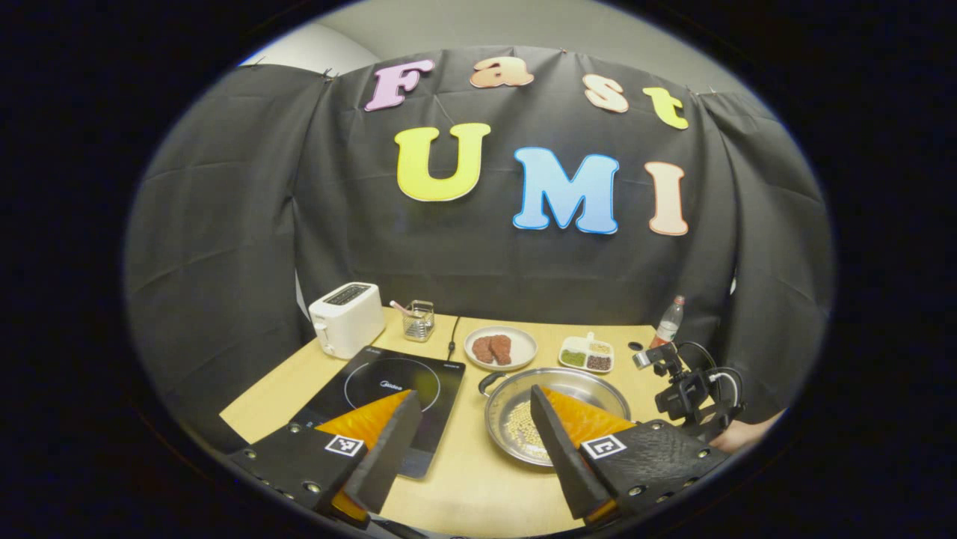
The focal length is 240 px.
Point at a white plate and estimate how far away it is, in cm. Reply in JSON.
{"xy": [523, 340], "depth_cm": 69.1}
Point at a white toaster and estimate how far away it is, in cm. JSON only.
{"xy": [345, 318], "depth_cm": 53.6}
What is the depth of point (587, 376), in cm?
46.7
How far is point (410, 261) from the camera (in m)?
0.85
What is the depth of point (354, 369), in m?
0.47
